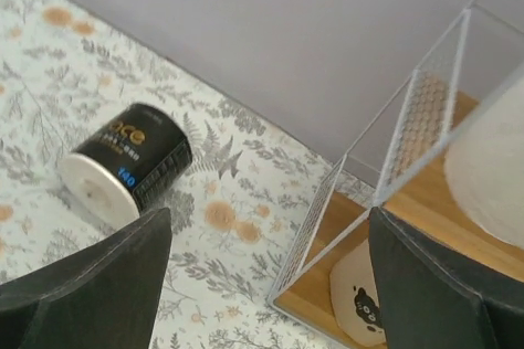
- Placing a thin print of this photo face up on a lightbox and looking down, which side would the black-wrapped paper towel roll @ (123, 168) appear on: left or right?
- left
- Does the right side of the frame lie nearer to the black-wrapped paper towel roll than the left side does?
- no
